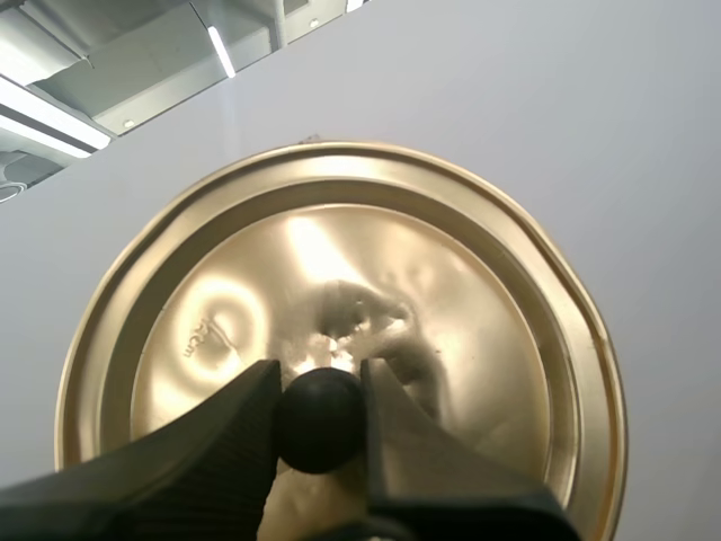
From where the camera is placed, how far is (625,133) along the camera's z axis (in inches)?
14.26

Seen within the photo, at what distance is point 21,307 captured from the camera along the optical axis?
324 mm

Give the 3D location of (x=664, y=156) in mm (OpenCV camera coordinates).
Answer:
(249, -94, 364)

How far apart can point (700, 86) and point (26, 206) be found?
0.557 m

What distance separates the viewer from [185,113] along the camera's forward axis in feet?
1.125

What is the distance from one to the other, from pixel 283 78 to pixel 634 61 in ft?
0.963

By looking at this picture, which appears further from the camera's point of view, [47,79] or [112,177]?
[47,79]

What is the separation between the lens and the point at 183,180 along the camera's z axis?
33.6 centimetres

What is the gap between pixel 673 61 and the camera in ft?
1.202

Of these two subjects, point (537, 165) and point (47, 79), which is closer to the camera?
point (537, 165)

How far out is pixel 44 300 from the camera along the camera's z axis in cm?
32.5

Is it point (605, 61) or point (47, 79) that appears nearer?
point (605, 61)

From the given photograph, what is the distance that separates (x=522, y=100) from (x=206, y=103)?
0.255m

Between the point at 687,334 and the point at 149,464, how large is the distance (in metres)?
0.399

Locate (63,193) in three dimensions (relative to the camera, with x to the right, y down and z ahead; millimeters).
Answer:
(-237, -58, 337)

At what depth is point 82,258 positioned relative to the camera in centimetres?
32.9

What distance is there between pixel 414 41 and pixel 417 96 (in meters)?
0.047

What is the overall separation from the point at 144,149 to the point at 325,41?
168 mm

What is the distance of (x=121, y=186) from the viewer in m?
0.337

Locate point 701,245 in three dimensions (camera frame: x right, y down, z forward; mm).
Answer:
(271, -18, 352)

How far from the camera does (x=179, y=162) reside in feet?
1.110
